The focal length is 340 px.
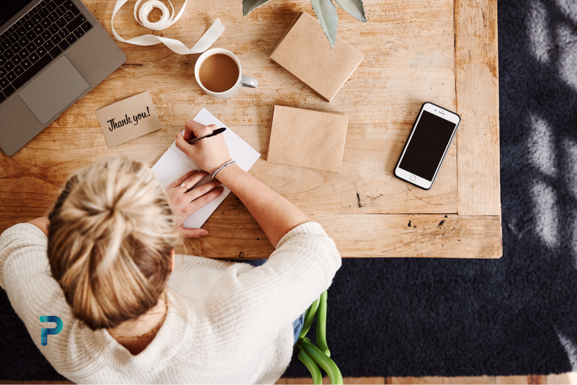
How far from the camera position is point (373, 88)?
84 centimetres

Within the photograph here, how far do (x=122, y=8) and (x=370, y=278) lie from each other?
1288mm

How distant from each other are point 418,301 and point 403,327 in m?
0.12

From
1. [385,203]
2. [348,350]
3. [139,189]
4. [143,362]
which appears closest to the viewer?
[139,189]

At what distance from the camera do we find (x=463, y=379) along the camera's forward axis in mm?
1426

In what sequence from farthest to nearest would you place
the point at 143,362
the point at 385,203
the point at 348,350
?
the point at 348,350 → the point at 385,203 → the point at 143,362

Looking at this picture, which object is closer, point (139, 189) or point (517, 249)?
point (139, 189)

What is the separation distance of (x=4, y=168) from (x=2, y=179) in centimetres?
3

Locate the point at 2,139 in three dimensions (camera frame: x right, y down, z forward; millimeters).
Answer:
(-711, -132, 836)

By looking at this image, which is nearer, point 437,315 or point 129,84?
point 129,84

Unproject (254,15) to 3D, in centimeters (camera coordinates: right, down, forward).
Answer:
(-9, -44, 85)

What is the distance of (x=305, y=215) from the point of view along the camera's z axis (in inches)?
31.4

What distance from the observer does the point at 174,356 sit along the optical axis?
0.62 metres

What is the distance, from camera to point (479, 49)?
2.74 ft

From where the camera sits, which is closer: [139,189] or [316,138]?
[139,189]

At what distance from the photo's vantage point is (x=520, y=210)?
1482 millimetres

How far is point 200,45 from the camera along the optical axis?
2.72 ft

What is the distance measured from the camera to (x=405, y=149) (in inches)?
32.7

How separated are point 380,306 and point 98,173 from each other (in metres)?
1.27

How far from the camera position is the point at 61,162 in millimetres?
848

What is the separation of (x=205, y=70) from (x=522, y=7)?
1516 millimetres

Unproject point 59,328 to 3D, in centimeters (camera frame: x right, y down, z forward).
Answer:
(-46, 27, 67)

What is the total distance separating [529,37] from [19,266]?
2008mm
